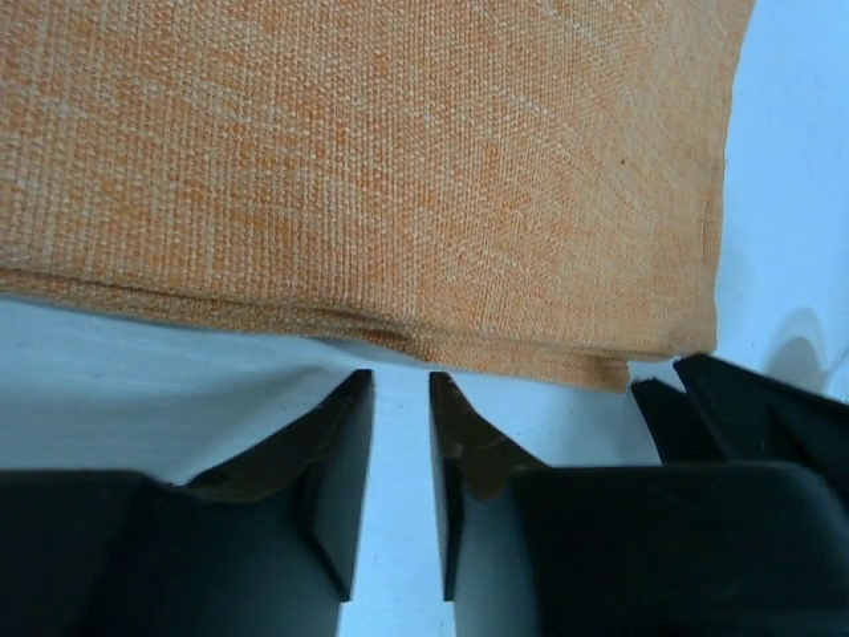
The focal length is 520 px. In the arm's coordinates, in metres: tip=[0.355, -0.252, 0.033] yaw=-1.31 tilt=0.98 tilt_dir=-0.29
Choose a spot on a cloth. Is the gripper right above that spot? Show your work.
Cloth: pixel (475, 185)
Going straight down, the gripper lands at: (366, 371)
Offset right in the image ≈ 0.020 m
Offset up in the image ≈ 0.057 m
Image right, in the arm's axes = (cos(yaw), sin(yaw)) = (cos(-1.31), sin(-1.31)) = (0.258, -0.966)
Image up, in the arm's axes = (-sin(yaw), cos(yaw)) = (0.966, 0.258)
Move = offset right × image right + offset up × image up = 0.020 × (0.258, -0.966) + 0.057 × (0.966, 0.258) = (0.060, -0.005) m
New position = tip + move = (0.355, -0.252) + (0.060, -0.005) = (0.415, -0.257) m
Distance to move = √(0.060² + (-0.005)²) = 0.060 m
Lined up (within 0.02 m)? 0.060 ≥ 0.02, so no
